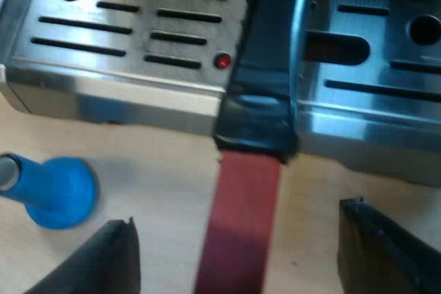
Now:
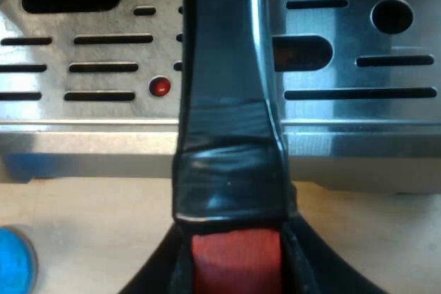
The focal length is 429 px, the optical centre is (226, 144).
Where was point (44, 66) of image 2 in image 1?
[130, 30]
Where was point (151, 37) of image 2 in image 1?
[220, 18]
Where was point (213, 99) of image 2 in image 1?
moved
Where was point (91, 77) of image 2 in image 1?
[168, 44]
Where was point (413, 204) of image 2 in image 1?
[420, 193]
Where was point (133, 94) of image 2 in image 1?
[199, 63]
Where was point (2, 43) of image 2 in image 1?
[97, 5]
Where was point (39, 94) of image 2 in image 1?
[124, 52]
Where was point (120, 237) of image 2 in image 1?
[168, 181]
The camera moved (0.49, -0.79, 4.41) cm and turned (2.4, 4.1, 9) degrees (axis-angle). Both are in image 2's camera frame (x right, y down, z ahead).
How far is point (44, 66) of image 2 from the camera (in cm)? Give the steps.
Same point in image 1: (130, 30)
Lens distortion: small
Corrected for the turn = (130, 30) rotated by (-2.4, -4.1, -9) degrees = (83, 66)
Disparity in x = 83 - 44 = 39 px
Pixels from centre = 83 - 226 = -143 px
Depth = (focal length × move right - pixels from centre × move ahead) / disparity = (429 × 0.49 - (-143) × 4.41) / 39 = (210.21 - (-630.63)) / 39 = 840.84 / 39 = 21.6 cm
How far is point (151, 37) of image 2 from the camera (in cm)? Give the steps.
Same point in image 1: (220, 18)
Lens distortion: small
Corrected for the turn = (220, 18) rotated by (-2.4, -4.1, -9) degrees = (171, 41)
Disparity in x = 171 - 151 = 20 px
Pixels from centre = 171 - 226 = -55 px
Depth = (focal length × move right - pixels from centre × move ahead) / disparity = (429 × 0.49 - (-55) × 4.41) / 20 = (210.21 - (-242.55)) / 20 = 452.76 / 20 = 22.6 cm
